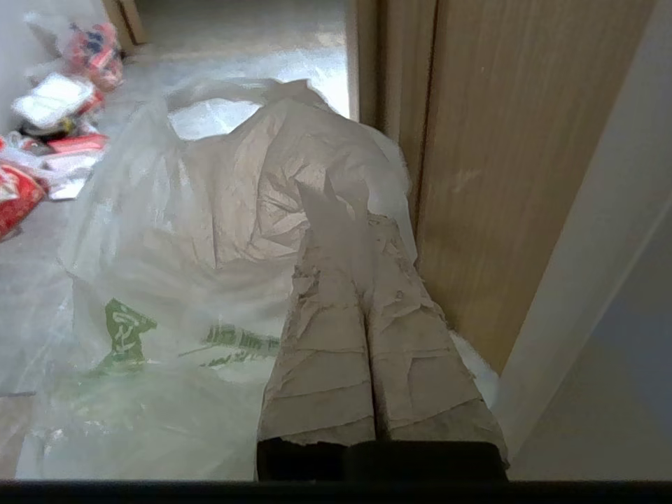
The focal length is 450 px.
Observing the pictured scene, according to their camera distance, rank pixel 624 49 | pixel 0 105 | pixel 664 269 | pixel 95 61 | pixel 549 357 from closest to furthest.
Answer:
pixel 624 49 < pixel 664 269 < pixel 549 357 < pixel 0 105 < pixel 95 61

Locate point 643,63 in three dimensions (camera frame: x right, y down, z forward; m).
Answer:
(0.138, -0.085, 0.210)

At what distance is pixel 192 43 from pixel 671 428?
2346 mm

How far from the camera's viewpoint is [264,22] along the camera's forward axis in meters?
2.257

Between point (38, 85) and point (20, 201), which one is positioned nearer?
point (20, 201)

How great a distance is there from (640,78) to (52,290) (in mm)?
1209

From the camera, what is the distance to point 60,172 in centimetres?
134.6

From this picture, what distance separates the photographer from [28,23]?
1646 millimetres

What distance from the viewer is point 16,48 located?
1582 millimetres

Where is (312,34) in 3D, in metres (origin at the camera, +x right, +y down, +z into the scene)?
(-0.113, -1.014, 2.103)

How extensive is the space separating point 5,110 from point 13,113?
0.129ft

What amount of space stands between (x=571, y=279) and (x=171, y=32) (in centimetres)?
246.1

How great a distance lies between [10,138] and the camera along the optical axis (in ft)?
4.788

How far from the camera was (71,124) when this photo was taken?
145.8 cm

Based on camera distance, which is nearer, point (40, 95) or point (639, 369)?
point (639, 369)

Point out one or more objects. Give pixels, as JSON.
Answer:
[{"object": "trash bag", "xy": [200, 244]}]

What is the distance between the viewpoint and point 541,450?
0.422 metres

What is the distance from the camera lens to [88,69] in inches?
68.23
